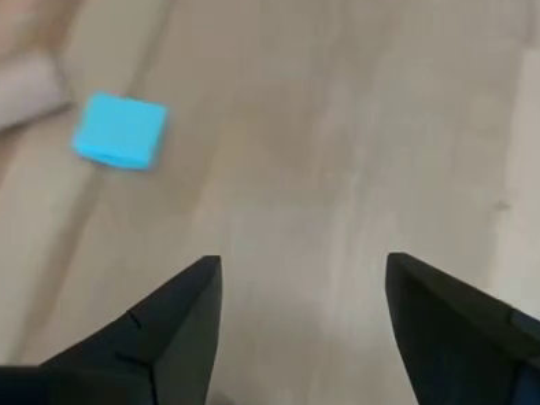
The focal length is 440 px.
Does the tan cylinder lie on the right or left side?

Left.

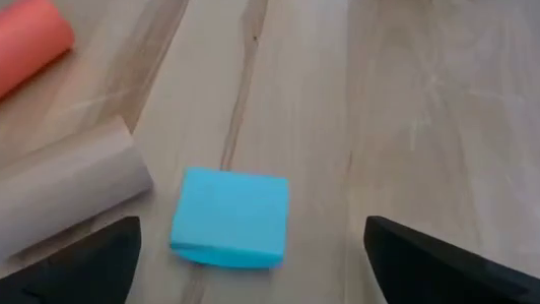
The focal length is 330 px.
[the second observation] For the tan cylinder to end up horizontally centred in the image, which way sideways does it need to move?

Right.

